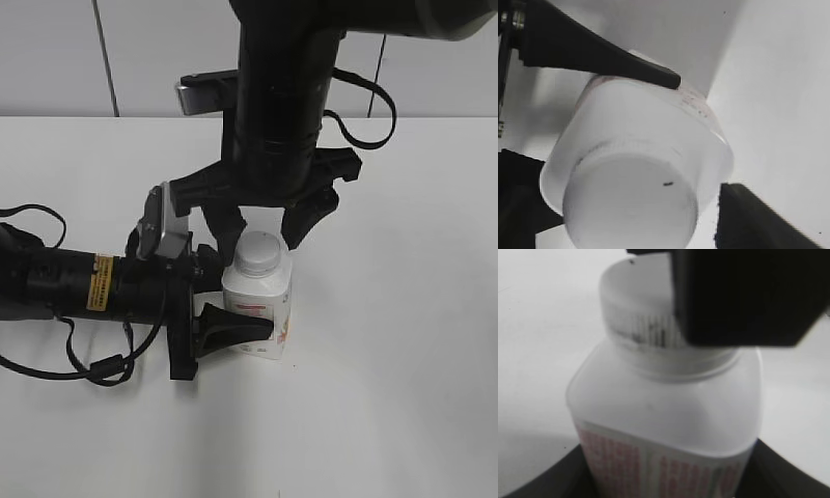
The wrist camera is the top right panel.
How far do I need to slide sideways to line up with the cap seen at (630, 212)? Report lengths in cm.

0.1 cm right

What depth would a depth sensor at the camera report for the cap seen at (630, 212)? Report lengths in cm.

11.1 cm

